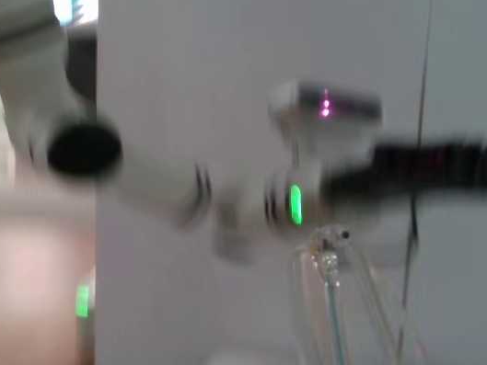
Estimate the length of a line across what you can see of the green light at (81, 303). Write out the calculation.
Actual size ≈ 11.2 cm
Edges: (81, 316), (83, 286)
Apparent size = √((83 - 81)² + (316 - 286)²) = 30 px
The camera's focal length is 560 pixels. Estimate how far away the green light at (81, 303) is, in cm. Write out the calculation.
Distance from the camera = focal length × actual size / apparent size = 560 × 11.2 / 30 = 209.1 cm
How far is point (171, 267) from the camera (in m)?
0.722
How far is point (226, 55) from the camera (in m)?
0.685
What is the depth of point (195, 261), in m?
0.714
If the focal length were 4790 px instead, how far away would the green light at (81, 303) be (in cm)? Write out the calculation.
Distance from the camera = focal length × actual size / apparent size = 4790 × 11.2 / 30 = 1788.3 cm
